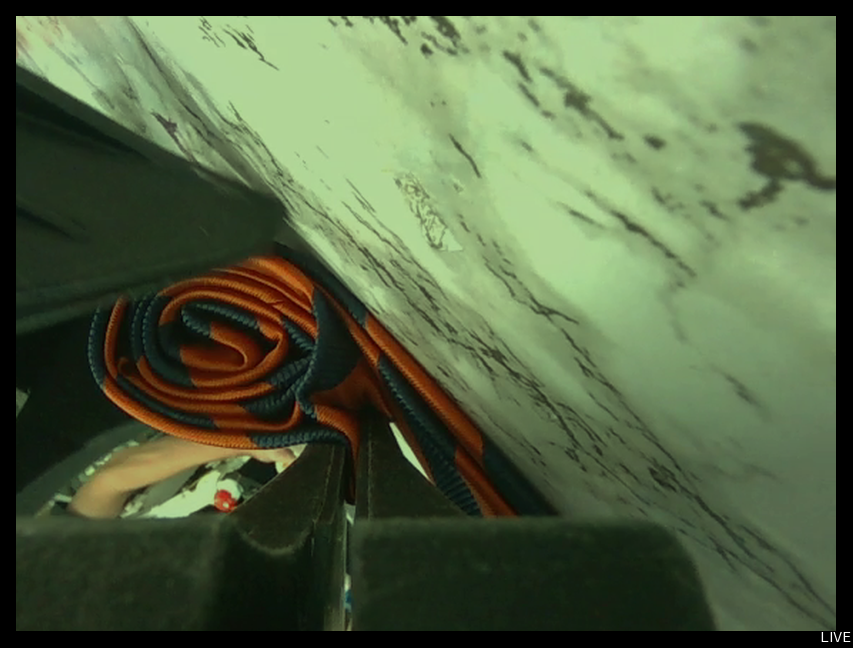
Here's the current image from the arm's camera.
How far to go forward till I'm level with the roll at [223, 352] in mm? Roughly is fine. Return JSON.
{"result_mm": 10}
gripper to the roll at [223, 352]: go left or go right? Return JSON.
{"result": "left"}
